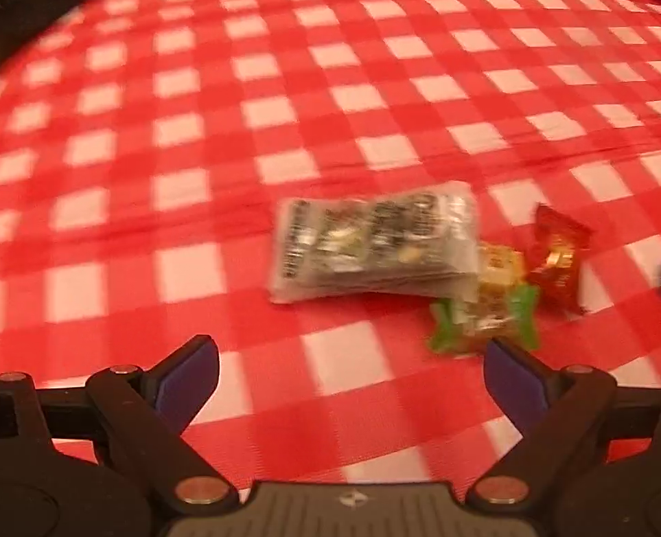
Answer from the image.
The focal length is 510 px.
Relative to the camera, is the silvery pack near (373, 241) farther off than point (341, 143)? no
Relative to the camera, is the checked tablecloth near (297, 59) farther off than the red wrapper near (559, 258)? yes
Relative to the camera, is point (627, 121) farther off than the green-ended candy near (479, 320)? yes
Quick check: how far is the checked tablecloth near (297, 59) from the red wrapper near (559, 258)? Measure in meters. 0.223 m
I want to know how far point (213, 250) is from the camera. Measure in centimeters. I'd estimate 22.8 cm.
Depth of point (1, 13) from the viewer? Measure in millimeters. 2151 mm or so.
